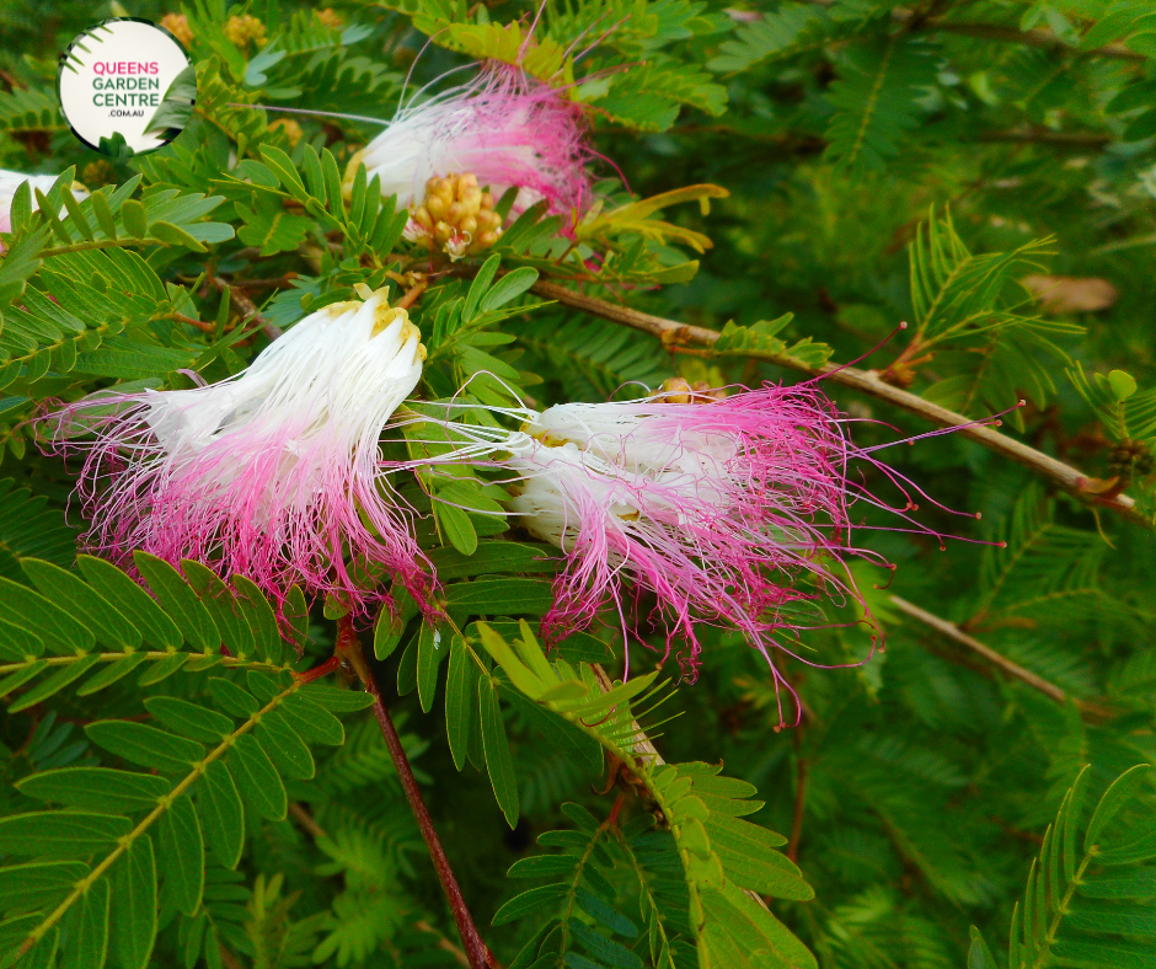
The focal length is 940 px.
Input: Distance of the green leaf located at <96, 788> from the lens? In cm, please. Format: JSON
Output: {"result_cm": 7.1}
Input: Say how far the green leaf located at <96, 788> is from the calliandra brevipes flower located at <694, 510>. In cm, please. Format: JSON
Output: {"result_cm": 5.4}
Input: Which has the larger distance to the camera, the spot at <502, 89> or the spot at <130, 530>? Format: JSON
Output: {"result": "spot at <502, 89>"}
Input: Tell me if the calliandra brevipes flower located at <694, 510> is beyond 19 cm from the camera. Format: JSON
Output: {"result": false}
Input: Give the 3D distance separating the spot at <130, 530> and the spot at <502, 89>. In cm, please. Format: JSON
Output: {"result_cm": 6.7}
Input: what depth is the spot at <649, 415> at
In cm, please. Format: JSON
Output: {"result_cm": 9.3}
